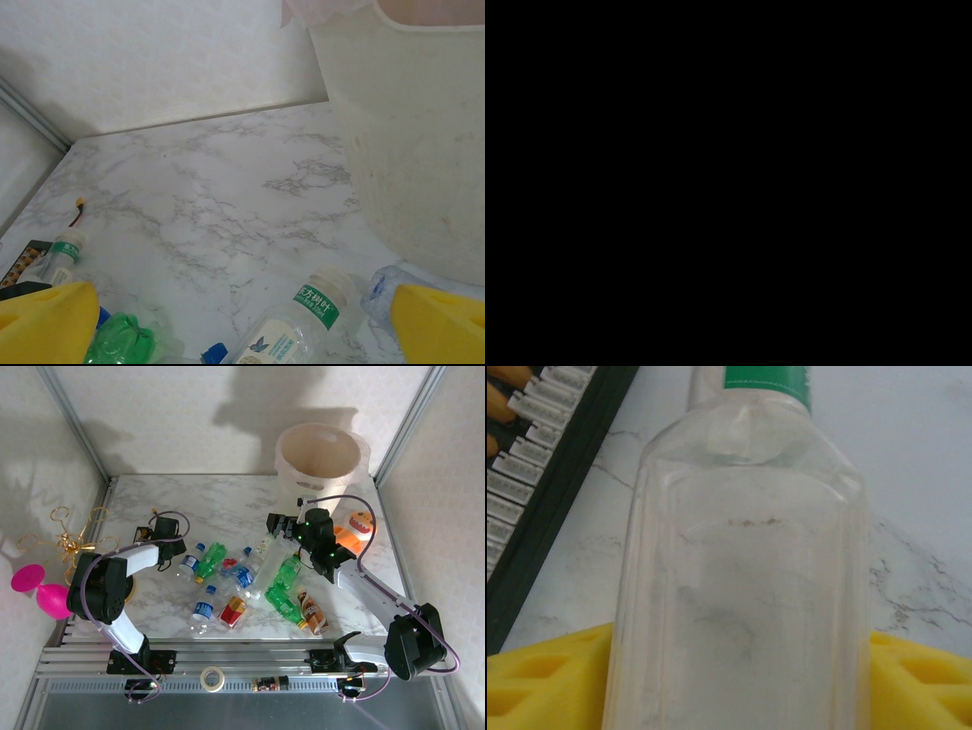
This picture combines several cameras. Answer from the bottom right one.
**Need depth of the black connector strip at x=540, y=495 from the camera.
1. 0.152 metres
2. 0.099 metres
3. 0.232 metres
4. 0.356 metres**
2

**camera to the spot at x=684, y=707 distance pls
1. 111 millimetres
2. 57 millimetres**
1

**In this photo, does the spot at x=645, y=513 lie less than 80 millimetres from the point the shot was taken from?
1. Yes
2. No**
2

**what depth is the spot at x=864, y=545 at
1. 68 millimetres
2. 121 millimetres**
2

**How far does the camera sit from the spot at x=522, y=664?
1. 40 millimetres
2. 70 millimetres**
2

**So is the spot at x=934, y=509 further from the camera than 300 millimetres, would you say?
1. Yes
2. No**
2

